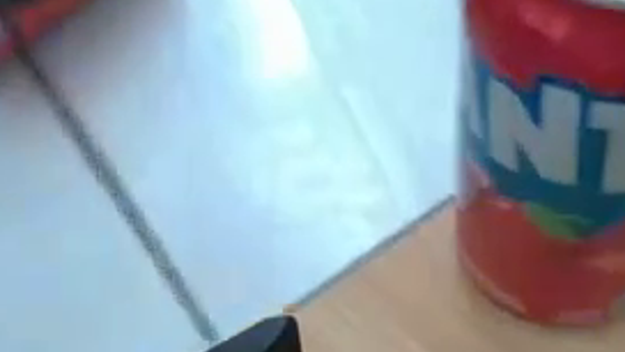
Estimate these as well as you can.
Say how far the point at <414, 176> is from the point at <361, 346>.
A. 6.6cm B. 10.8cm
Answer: B. 10.8cm
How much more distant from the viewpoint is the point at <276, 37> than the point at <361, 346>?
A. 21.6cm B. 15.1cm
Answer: B. 15.1cm
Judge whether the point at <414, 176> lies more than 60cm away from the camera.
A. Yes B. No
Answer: B. No
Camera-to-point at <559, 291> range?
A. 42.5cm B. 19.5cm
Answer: B. 19.5cm
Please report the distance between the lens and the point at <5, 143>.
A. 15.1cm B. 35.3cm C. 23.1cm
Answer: B. 35.3cm
